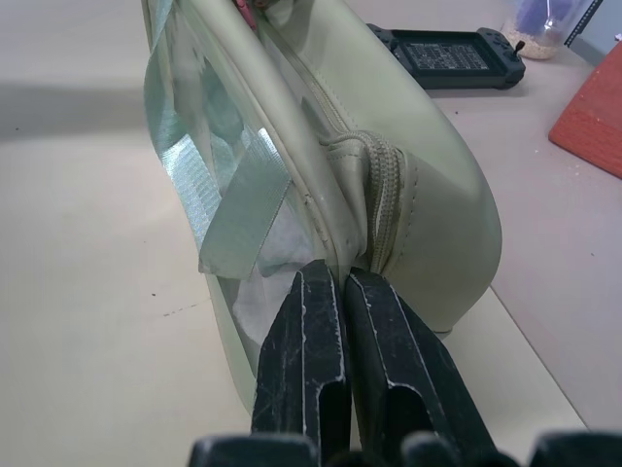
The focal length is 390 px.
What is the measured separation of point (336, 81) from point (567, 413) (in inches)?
9.44

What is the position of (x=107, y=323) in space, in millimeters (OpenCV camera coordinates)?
(-116, 52, 222)

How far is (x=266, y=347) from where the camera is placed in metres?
0.067

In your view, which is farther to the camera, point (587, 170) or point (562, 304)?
point (587, 170)

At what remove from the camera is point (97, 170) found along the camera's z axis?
0.291 m

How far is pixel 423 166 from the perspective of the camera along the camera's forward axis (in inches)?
4.03

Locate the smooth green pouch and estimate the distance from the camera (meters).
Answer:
(427, 195), 0.102 meters

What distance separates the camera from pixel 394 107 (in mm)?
125

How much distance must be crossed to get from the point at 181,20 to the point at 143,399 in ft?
0.607

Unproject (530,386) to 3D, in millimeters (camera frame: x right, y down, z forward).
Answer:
(139, 96, 240)

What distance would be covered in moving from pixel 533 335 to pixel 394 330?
24.6 cm

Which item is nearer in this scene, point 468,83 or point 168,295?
point 168,295

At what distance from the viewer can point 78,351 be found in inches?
8.26

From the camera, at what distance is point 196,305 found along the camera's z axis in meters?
0.238

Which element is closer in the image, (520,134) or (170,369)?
(170,369)

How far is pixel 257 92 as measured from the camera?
104mm

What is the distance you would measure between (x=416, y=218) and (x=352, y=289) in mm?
31

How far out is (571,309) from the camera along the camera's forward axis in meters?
0.282
